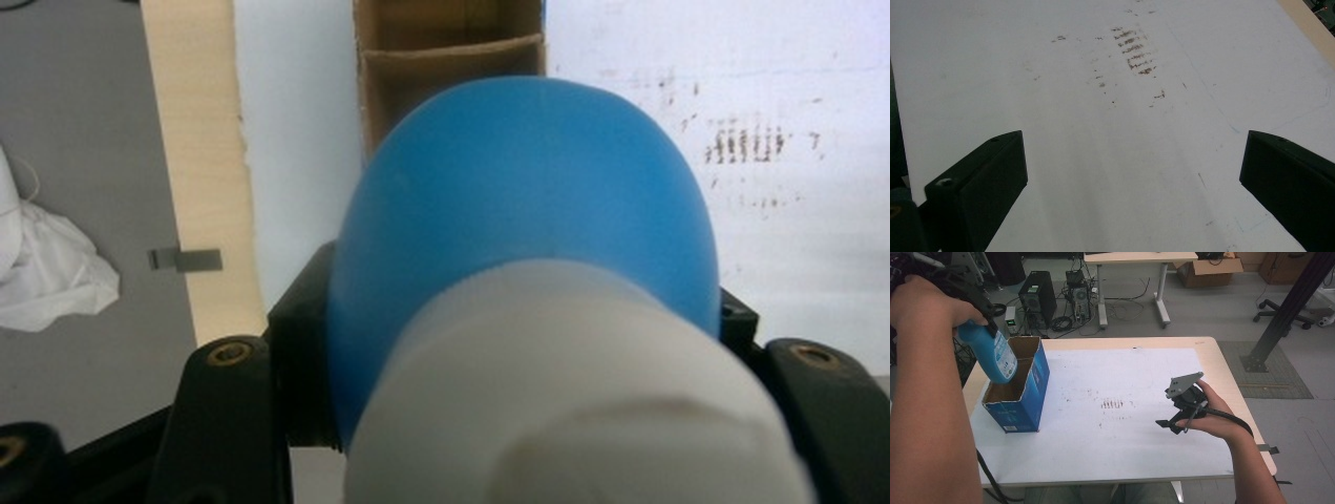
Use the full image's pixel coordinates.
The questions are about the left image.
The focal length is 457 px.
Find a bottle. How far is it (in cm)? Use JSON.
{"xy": [525, 200], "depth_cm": 7.9}
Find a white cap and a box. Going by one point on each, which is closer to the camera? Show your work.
White cap: at (567, 402), depth ~ 5.2 cm
Box: at (452, 51), depth ~ 24.1 cm
Depths: 5.2 < 24.1
Answer: white cap
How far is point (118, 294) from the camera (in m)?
1.172
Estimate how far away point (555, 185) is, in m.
0.080
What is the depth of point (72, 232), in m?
1.122
